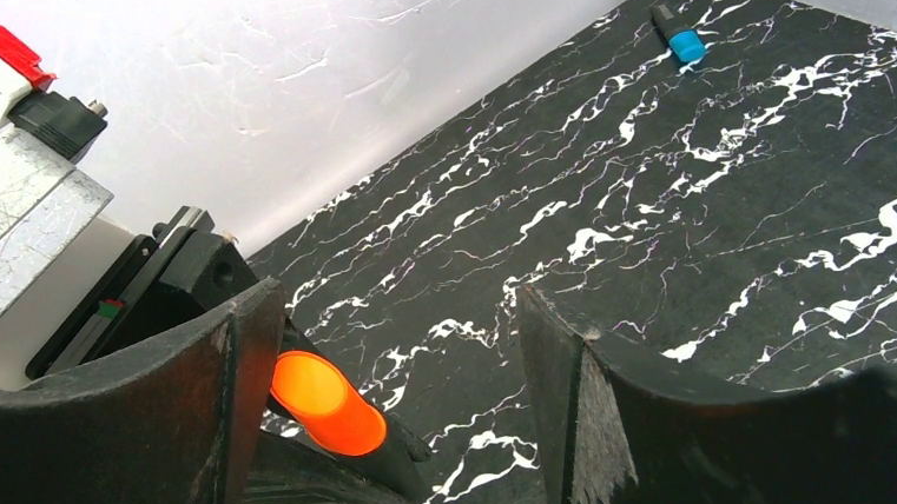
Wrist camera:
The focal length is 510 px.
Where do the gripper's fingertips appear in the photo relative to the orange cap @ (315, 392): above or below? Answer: above
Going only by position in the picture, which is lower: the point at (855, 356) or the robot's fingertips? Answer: the point at (855, 356)
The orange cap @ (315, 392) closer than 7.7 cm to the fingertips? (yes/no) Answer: yes
